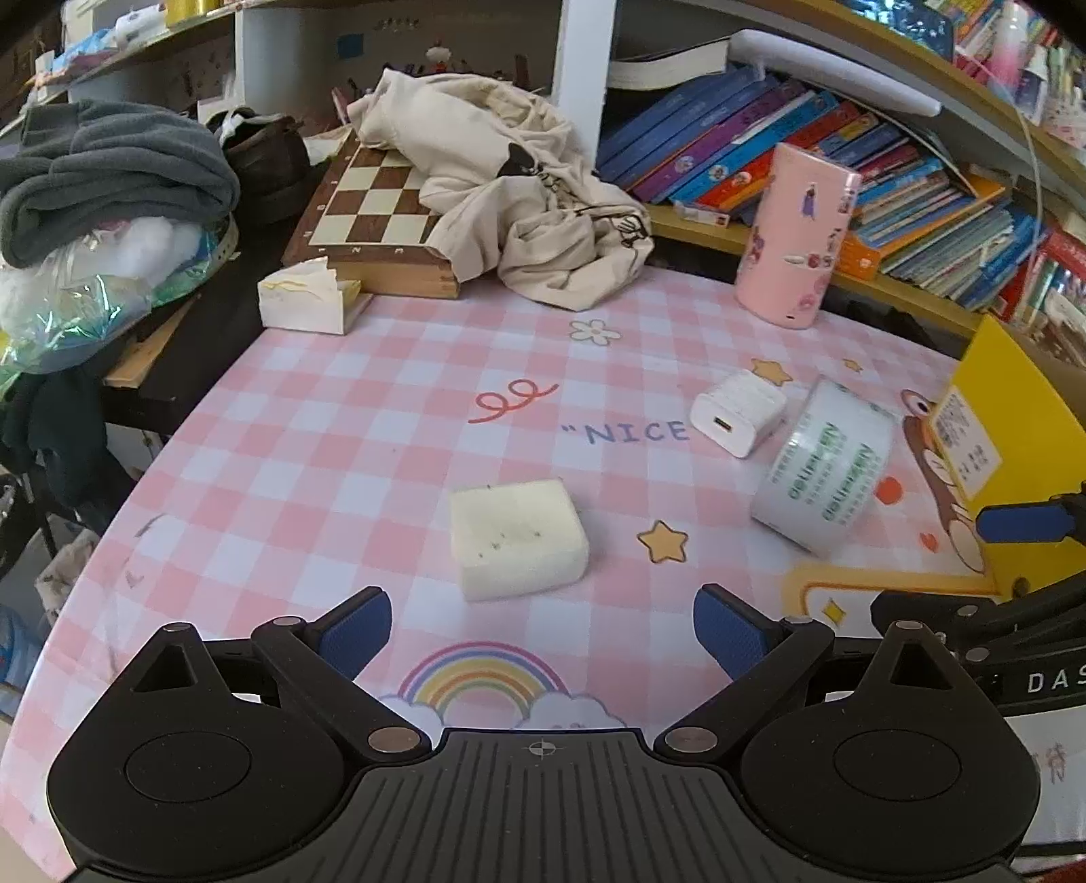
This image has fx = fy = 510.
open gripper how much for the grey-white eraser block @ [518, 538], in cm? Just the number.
5.5
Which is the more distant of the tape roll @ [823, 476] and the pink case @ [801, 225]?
pink case
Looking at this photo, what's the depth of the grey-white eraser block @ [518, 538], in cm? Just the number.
20.6
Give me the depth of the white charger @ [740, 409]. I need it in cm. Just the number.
28.5
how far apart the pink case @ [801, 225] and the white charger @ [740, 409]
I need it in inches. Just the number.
8.3
